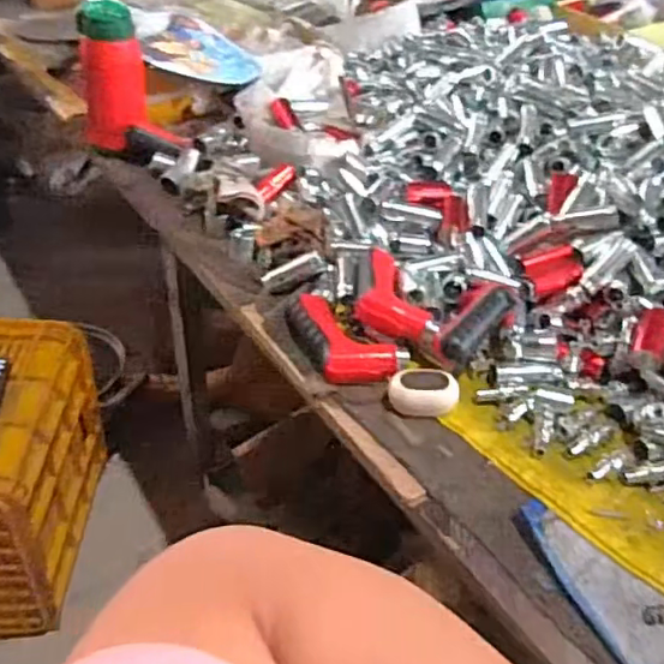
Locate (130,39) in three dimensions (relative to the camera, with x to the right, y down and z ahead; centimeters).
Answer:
(-26.6, -39.1, 93.0)

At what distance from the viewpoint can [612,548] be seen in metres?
0.546

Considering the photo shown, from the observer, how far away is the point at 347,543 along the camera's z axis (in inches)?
44.38

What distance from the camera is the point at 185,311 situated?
1.036m

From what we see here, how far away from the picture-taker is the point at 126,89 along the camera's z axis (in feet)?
3.132

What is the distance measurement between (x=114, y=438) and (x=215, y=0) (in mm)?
1015

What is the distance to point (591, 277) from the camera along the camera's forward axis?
0.709 metres

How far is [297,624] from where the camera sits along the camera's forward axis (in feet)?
0.931

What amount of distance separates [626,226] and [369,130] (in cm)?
37.8

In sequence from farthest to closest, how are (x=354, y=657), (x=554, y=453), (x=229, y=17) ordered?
(x=229, y=17)
(x=554, y=453)
(x=354, y=657)

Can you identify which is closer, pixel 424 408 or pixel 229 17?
pixel 424 408

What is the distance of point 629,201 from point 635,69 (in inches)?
11.41

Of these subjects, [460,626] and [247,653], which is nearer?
[247,653]

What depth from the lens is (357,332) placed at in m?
0.728

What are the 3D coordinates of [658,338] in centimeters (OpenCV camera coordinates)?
(31.1, 0.6, 63.8)

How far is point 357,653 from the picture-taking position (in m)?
0.287

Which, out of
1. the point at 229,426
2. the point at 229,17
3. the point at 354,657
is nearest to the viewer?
the point at 354,657

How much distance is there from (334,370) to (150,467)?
749 millimetres

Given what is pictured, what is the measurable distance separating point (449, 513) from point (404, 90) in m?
0.673

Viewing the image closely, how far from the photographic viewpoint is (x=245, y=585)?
28.4 cm

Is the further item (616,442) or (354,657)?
(616,442)

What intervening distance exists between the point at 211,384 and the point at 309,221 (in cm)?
48.7

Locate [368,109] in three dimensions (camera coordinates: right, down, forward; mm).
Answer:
(53, -318, 976)
